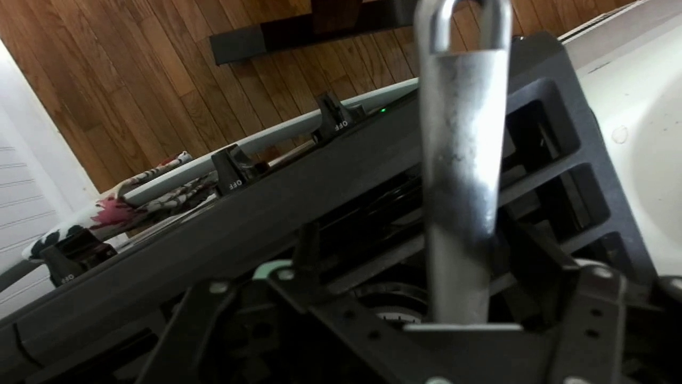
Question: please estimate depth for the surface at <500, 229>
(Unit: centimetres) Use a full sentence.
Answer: The surface at <500, 229> lies at roughly 28 cm from the camera.

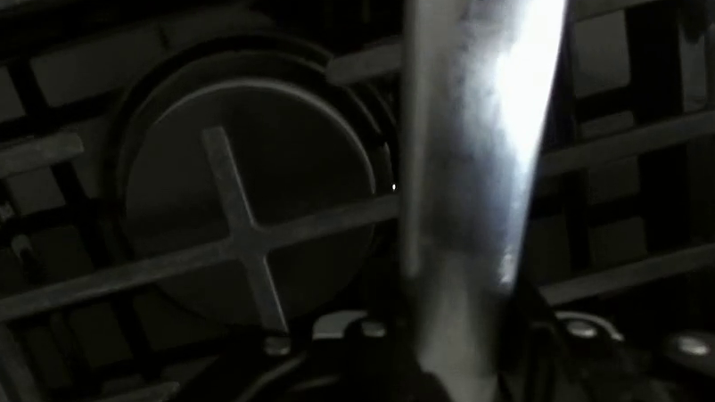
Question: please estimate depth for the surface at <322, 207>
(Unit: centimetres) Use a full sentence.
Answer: The surface at <322, 207> lies at roughly 27 cm from the camera.

